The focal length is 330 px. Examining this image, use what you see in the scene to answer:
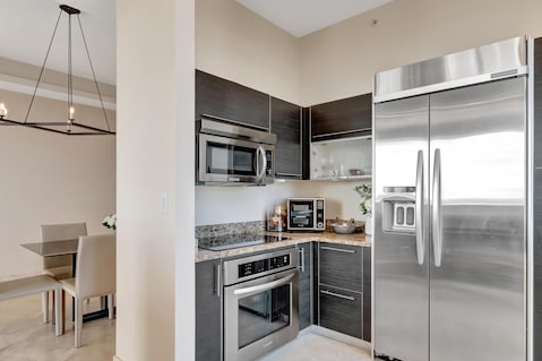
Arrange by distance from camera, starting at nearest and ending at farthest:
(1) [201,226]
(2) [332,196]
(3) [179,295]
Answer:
(3) [179,295] → (1) [201,226] → (2) [332,196]

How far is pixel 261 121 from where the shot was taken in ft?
9.58

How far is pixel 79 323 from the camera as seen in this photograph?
8.98 feet

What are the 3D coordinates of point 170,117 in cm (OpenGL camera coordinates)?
(-57, 36, -192)

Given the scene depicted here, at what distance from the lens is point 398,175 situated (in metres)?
2.36

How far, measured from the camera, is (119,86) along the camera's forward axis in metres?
2.42

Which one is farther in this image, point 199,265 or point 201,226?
point 201,226

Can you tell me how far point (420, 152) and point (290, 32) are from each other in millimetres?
2092

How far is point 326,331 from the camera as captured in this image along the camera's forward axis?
2830mm

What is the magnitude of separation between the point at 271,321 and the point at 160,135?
1.59 m

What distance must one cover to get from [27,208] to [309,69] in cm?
440

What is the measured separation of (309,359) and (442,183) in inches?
64.0

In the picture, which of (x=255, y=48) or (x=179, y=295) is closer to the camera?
(x=179, y=295)

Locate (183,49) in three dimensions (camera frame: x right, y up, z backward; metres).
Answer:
(-0.49, 0.74, -1.94)

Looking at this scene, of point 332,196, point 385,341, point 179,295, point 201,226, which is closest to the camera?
point 179,295

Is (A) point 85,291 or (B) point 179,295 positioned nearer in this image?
(B) point 179,295

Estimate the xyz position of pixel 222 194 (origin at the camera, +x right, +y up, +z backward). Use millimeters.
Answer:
(-435, -127, -2994)

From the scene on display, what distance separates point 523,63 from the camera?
1.91 metres

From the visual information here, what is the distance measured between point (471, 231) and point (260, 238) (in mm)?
1548

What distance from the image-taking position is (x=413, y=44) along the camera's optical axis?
9.61ft

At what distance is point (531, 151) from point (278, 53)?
2.43 metres

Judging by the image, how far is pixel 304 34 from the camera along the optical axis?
3653mm

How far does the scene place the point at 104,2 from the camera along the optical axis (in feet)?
8.32
